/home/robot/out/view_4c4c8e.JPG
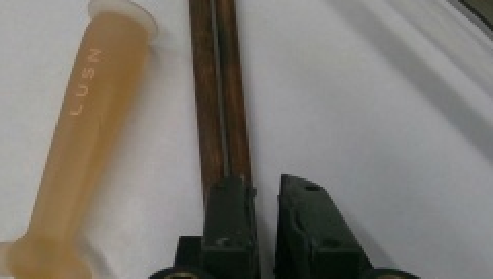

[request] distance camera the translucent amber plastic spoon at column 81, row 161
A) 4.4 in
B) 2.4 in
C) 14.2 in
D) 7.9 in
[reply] A) 4.4 in
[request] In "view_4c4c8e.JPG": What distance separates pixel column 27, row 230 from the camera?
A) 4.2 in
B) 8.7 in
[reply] A) 4.2 in
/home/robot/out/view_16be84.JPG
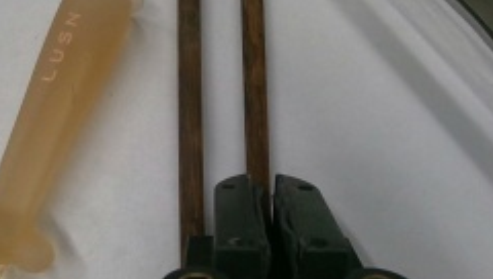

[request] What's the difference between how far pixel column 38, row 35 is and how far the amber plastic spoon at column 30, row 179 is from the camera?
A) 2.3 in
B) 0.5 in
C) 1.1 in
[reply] C) 1.1 in
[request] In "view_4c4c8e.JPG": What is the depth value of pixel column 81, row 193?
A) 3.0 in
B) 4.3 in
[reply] B) 4.3 in
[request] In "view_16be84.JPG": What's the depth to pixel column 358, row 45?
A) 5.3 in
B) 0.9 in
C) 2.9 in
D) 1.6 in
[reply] A) 5.3 in
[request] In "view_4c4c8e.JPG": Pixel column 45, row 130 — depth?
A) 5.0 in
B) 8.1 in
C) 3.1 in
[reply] A) 5.0 in
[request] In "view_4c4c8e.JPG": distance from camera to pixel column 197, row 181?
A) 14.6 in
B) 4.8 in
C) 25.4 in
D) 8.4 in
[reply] B) 4.8 in
